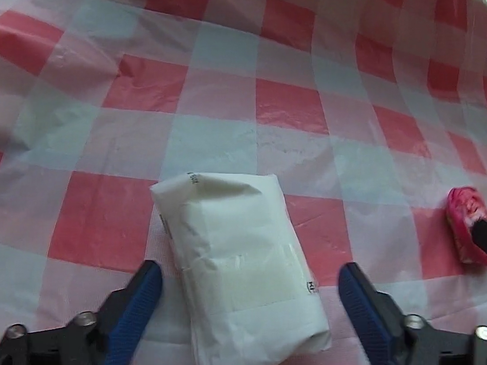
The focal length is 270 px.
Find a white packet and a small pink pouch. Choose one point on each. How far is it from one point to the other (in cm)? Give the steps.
White packet: pixel (255, 306), depth ≈ 9.2 cm
Small pink pouch: pixel (465, 204), depth ≈ 16.1 cm
Difference in the image plane ≈ 16.5 cm
Depth difference = 16.1 - 9.2 = 6.9 cm
Total distance = √(difference in the image plane² + depth difference²) = √(16.5² + 6.9²) = 17.9 cm
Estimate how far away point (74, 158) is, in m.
0.143
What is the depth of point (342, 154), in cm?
18.7
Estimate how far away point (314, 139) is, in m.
0.189
